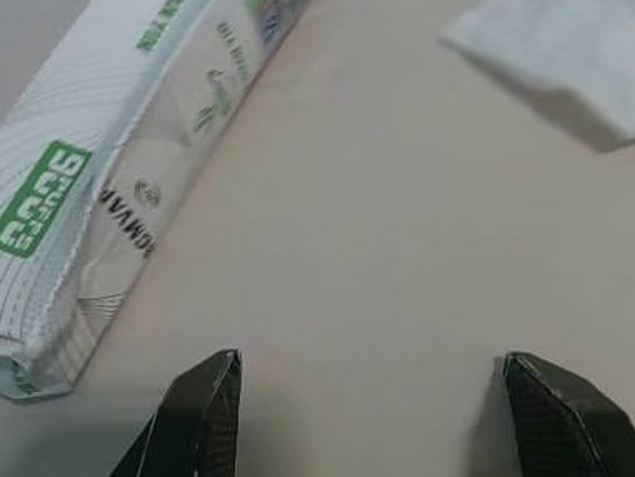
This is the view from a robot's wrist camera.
i need the depth for the surface at (337, 444)
Answer in cm. Tell me briefly.
Answer: The camera is 11.3 centimetres from the surface at (337, 444).
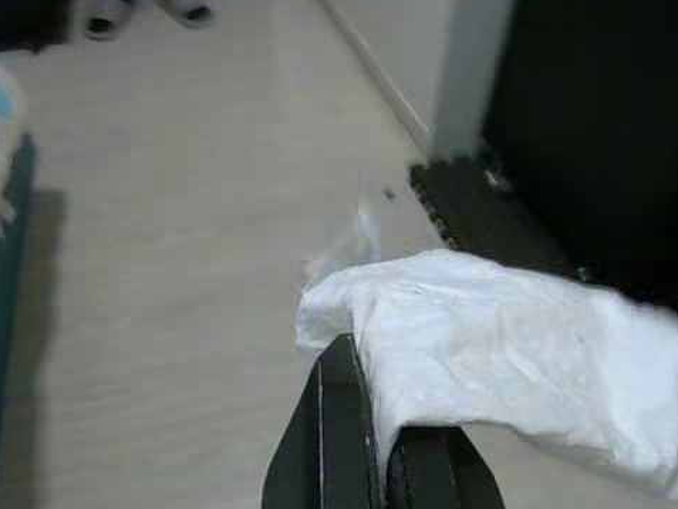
i need the depth for the crumpled white tissue at (526, 368)
Answer in cm. Tell me briefly.
Answer: The camera is 9.3 centimetres from the crumpled white tissue at (526, 368).
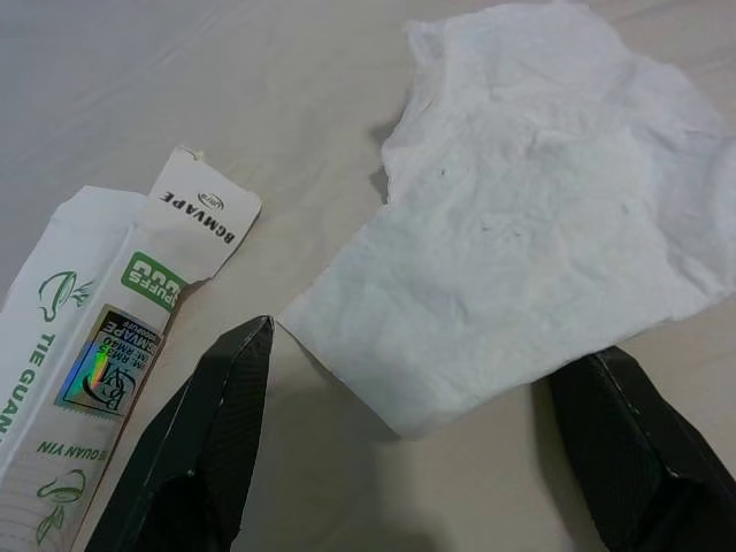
i need the depth for the crumpled white tissue at (541, 220)
Answer in cm. Tell me briefly.
Answer: The camera is 10.7 centimetres from the crumpled white tissue at (541, 220).
